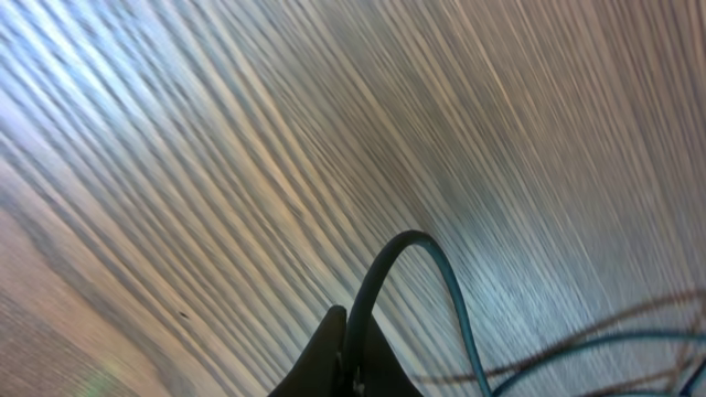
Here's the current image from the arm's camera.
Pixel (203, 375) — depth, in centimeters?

approx. 17.5 centimeters

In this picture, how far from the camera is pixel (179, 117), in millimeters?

approx. 122 millimeters

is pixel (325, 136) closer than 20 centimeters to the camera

yes

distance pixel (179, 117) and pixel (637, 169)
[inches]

approx. 6.4 inches

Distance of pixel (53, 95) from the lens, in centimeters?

approx. 12.0 centimeters

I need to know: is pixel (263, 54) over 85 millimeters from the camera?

yes

